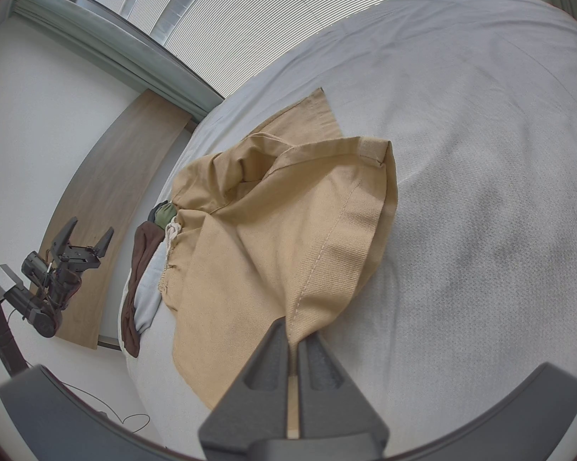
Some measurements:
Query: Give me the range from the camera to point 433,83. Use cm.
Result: 13.1 cm
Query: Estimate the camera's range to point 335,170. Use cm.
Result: 11.5 cm
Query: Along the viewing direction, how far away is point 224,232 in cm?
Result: 19.3 cm
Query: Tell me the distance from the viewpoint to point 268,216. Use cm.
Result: 16.6 cm
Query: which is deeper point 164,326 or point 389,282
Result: point 164,326
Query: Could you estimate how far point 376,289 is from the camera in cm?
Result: 11.2 cm
